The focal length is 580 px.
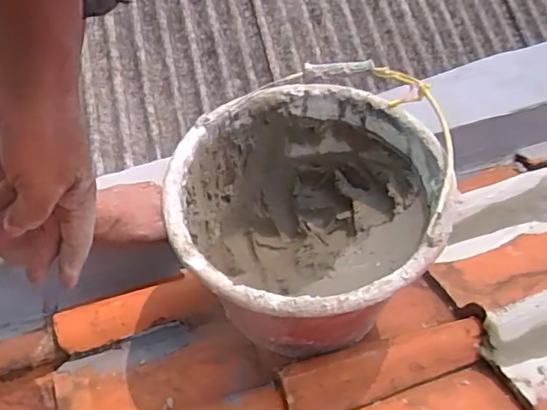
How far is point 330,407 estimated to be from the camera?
0.588 m

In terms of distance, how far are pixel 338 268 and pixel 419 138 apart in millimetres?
161

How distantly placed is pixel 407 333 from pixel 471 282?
0.381 feet

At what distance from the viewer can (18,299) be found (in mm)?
768

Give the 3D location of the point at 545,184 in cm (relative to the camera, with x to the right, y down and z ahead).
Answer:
(38.3, -2.9, 82.3)

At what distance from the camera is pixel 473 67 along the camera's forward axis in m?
0.949

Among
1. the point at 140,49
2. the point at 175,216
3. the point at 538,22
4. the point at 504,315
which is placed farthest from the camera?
the point at 538,22

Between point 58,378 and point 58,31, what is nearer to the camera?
point 58,31

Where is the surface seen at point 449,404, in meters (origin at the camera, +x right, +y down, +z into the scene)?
(0.180, 0.204, 0.599)

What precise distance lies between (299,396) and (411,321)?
7.14 inches

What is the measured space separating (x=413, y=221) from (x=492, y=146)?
16.03 inches

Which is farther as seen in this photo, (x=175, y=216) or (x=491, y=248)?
(x=491, y=248)

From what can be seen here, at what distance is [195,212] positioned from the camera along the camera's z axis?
0.595 metres

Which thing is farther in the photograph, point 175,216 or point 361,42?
point 361,42

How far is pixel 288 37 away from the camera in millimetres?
1780

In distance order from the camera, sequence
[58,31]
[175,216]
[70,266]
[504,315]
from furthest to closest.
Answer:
[504,315] > [175,216] > [70,266] > [58,31]

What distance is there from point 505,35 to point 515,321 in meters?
1.611

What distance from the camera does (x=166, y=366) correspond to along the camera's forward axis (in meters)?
0.673

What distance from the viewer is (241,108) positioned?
636 mm

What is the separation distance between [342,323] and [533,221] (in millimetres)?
357

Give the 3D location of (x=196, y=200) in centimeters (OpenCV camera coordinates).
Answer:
(-8.0, -0.4, 60.5)

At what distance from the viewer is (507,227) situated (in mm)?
805

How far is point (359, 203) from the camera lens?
2.237 ft
